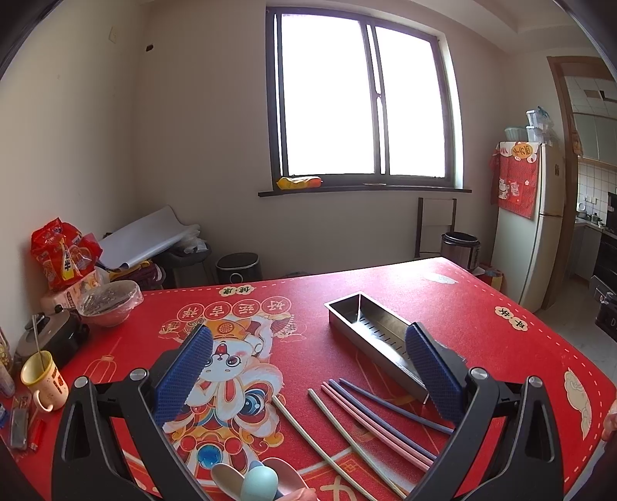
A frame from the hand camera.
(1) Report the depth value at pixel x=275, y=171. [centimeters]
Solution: 132.1
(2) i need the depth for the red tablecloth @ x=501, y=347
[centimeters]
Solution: 32.4
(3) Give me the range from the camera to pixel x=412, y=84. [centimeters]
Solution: 130.7
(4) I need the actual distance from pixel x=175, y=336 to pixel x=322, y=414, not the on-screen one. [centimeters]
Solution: 35.3
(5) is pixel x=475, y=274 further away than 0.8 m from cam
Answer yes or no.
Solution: yes
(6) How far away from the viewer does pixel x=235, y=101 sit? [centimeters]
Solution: 110.3
